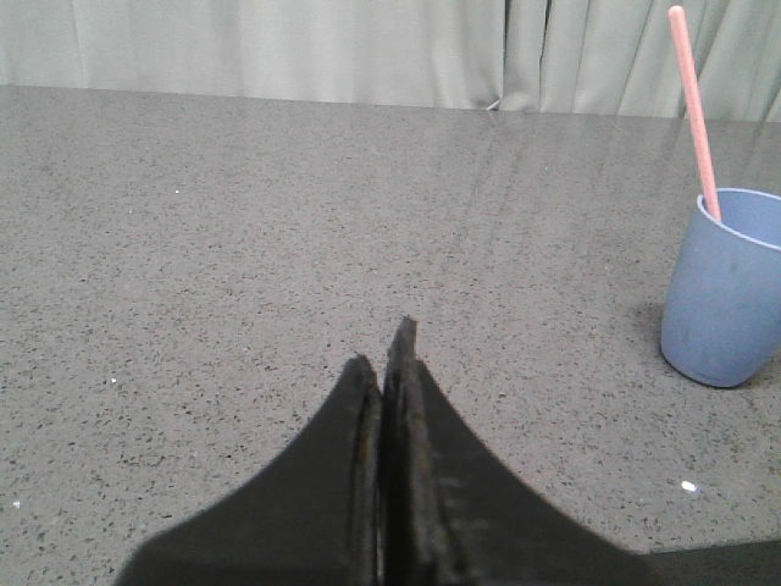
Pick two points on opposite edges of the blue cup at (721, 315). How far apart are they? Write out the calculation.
True size ≈ 11.9 cm
Edges: (721, 189), (721, 386)
Apparent size = 386 - 189 = 197 px
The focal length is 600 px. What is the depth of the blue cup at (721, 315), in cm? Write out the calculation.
Depth = focal length × true size / apparent size = 600 × 11.9 / 197 = 36.2 cm
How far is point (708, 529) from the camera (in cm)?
28.5
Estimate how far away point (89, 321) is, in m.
0.368
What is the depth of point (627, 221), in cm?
56.1
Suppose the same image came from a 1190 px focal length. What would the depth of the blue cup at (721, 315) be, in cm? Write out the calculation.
Depth = focal length × true size / apparent size = 1190 × 11.9 / 197 = 71.9 cm
